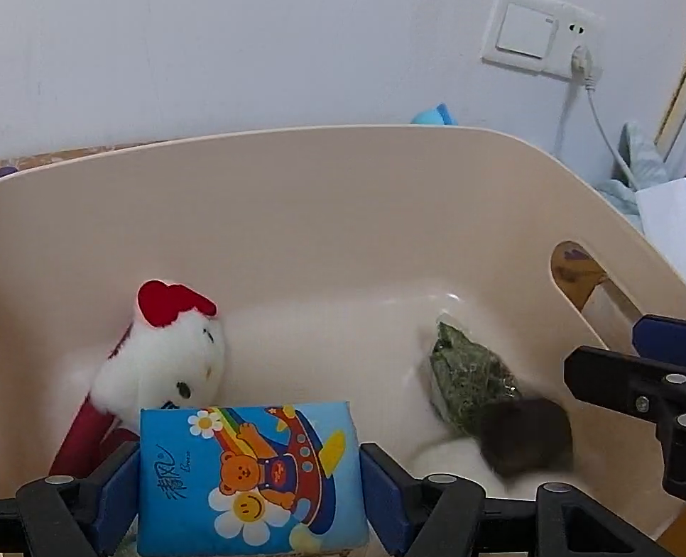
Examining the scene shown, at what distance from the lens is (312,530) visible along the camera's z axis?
0.124m

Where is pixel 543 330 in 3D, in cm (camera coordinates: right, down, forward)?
(11.6, 2.7, 29.0)

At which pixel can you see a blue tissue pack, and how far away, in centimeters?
[248, 479], 12.8 centimeters

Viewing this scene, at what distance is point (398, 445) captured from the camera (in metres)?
0.251

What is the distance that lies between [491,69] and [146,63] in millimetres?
339

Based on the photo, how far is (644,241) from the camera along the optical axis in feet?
0.749

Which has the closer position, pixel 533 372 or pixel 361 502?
pixel 361 502

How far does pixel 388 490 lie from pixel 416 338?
193 mm

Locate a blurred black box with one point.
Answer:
(527, 438)

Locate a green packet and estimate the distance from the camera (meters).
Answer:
[465, 379], 0.252 meters

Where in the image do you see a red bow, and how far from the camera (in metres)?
(165, 305), 0.215 metres

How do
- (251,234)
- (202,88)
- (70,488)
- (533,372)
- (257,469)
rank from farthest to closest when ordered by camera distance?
1. (202,88)
2. (533,372)
3. (251,234)
4. (257,469)
5. (70,488)

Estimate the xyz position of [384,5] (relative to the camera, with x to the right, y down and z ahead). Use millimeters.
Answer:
(45, -240, 423)

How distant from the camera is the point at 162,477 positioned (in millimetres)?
124

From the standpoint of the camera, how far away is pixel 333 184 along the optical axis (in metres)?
0.252

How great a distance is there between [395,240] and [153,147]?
0.482 ft

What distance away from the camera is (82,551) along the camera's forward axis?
2.58 inches

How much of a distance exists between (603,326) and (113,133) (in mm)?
398

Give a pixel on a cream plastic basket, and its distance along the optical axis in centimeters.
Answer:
[324,175], 24.6 centimeters

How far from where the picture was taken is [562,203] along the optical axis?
0.267 meters

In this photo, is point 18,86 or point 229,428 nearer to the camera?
point 229,428

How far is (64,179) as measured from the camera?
18.1cm
